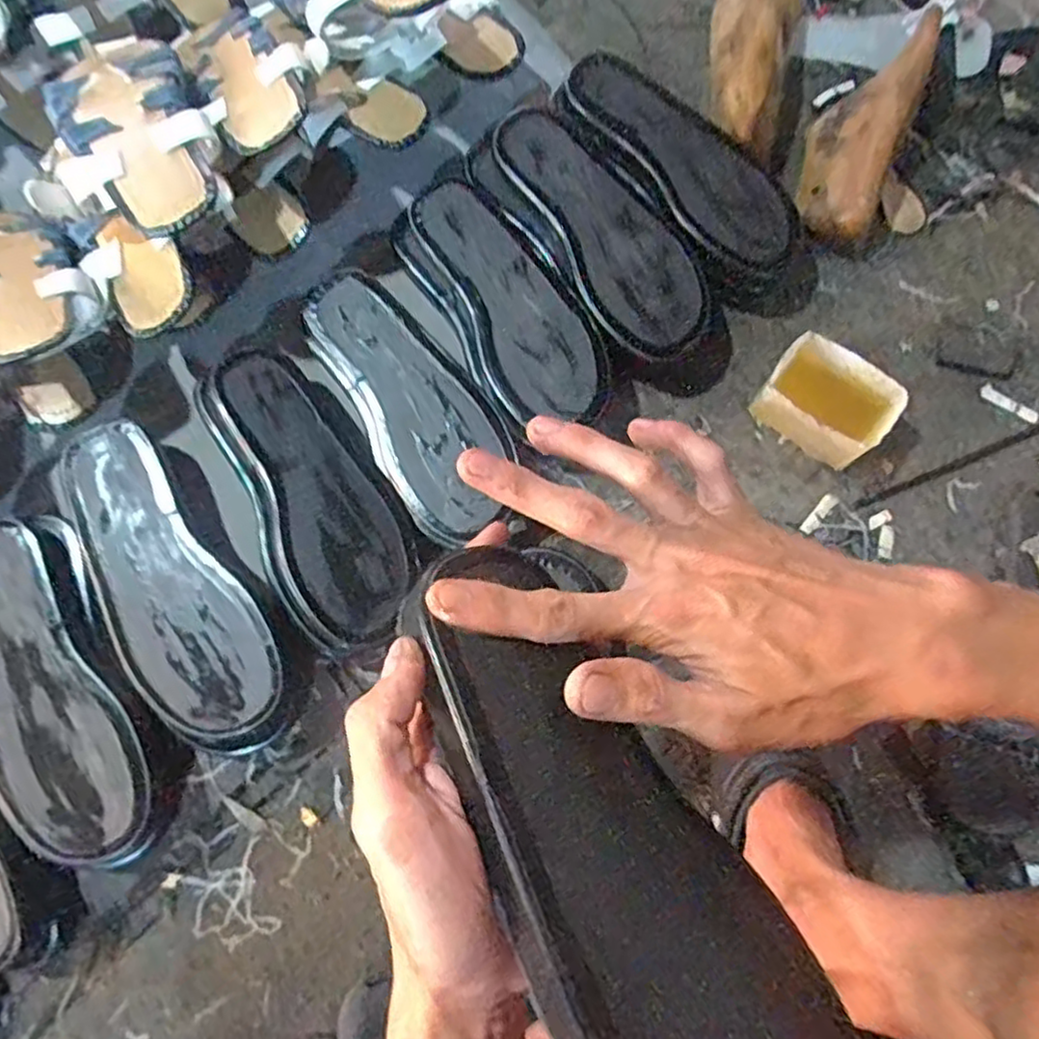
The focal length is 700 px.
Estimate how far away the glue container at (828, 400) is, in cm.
57.4
